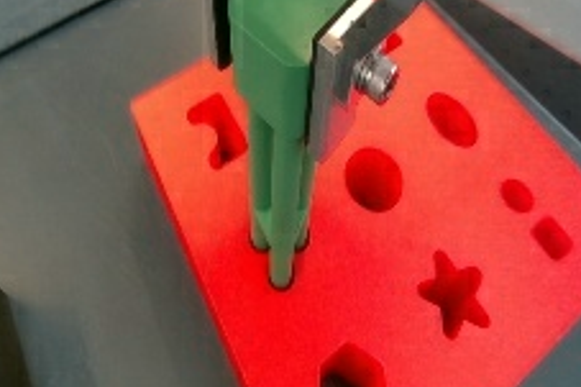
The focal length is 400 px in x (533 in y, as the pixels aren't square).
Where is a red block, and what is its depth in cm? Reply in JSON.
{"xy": [446, 257], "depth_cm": 22.2}
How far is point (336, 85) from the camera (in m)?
0.110
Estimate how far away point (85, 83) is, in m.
0.341
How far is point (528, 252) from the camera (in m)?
0.223
